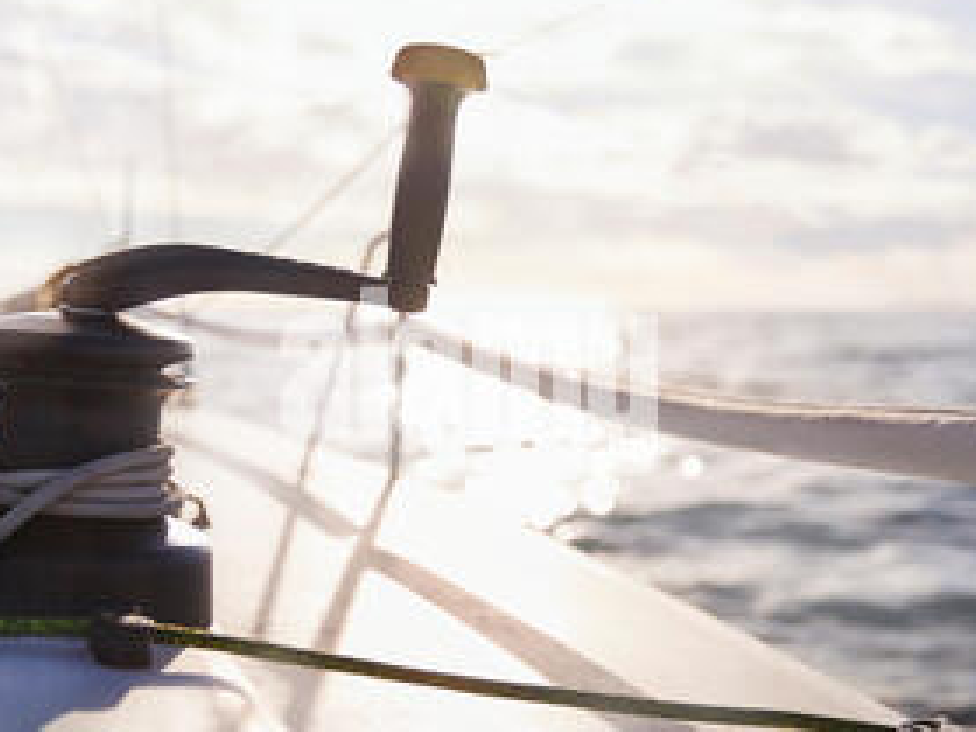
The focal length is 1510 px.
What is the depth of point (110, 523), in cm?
78.5
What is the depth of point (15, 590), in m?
0.765
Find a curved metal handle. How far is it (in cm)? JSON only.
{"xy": [201, 274], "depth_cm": 80.2}
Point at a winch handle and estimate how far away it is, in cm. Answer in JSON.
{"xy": [299, 274], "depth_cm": 81.8}
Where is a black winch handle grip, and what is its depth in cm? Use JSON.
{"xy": [425, 166], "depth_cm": 84.6}
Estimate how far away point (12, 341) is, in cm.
77.9
